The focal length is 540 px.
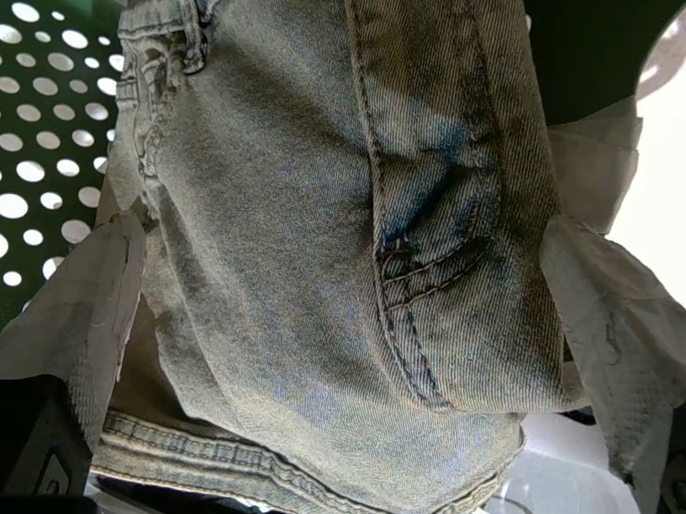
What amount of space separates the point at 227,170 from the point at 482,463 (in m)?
0.147

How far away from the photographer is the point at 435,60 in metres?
0.155

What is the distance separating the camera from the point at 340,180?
0.556 feet

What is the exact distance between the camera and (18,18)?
41.1 centimetres

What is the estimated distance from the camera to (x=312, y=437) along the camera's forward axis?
20.3 centimetres

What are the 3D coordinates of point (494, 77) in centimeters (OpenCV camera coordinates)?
(4.0, -4.8, 15.0)

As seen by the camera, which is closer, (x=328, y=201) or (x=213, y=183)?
(x=328, y=201)

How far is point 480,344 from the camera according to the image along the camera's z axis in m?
0.142

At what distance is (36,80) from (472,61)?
1.195ft

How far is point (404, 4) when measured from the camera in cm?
16.0

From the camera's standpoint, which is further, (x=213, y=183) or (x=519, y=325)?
(x=213, y=183)

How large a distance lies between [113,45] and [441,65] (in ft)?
1.301

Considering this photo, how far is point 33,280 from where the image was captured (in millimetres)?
314

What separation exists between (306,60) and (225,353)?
0.111m

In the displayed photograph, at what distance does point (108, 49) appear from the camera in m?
0.451

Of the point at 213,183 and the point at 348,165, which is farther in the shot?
the point at 213,183

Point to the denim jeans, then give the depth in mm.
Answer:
[305, 203], 178 mm

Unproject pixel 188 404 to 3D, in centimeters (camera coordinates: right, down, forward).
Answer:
(-7.5, 7.1, 26.1)
